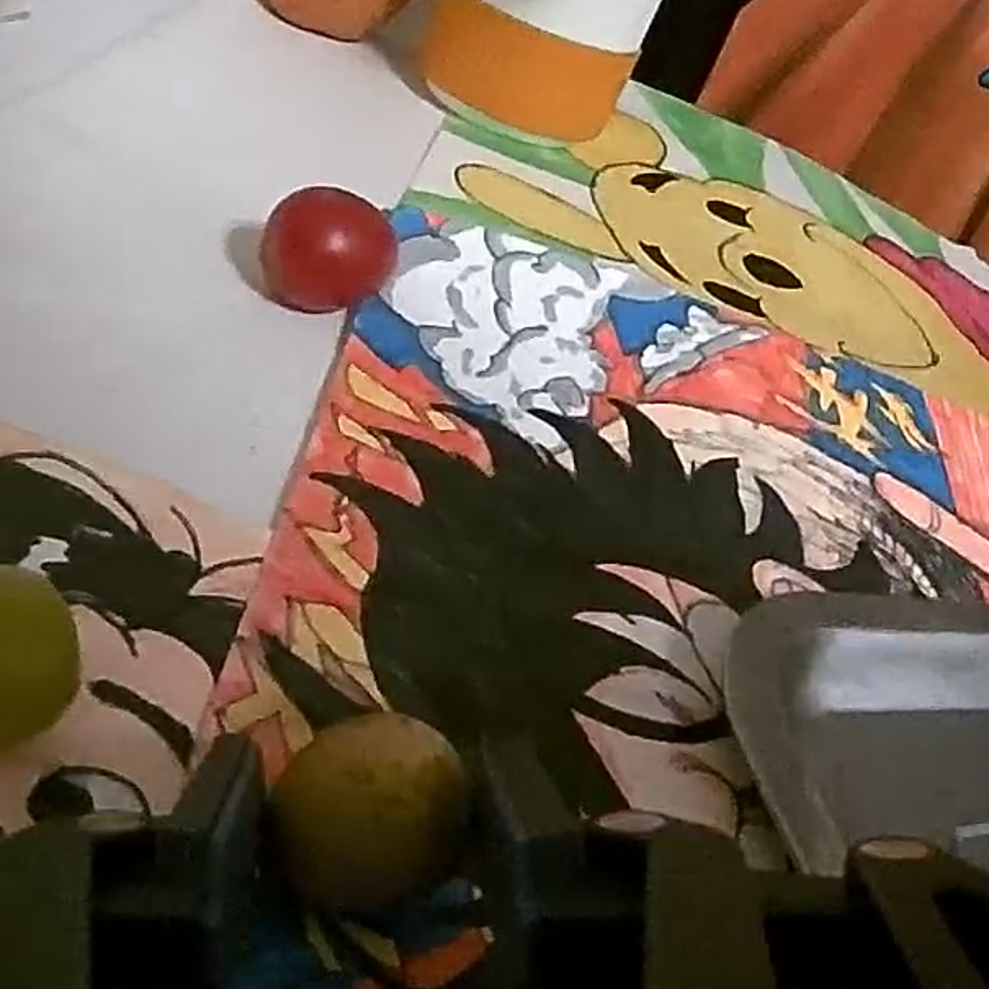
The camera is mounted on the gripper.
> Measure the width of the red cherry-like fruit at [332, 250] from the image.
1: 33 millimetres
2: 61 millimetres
1
